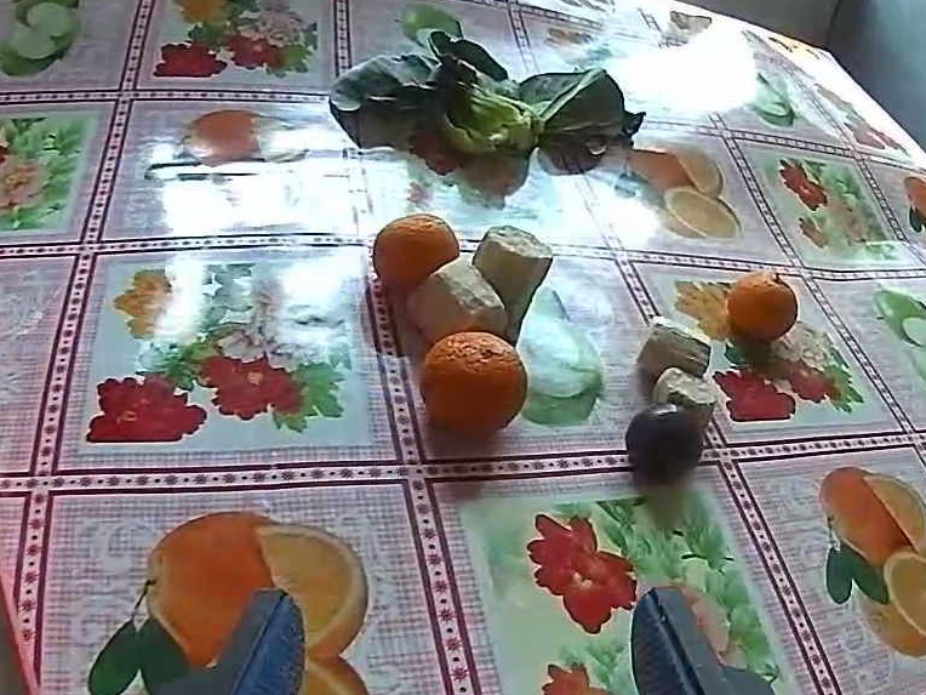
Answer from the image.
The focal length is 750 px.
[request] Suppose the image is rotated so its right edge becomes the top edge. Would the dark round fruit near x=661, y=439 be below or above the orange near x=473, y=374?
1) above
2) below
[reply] 1
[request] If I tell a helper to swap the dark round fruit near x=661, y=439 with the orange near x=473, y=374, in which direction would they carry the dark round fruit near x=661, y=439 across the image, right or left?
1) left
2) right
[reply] 1
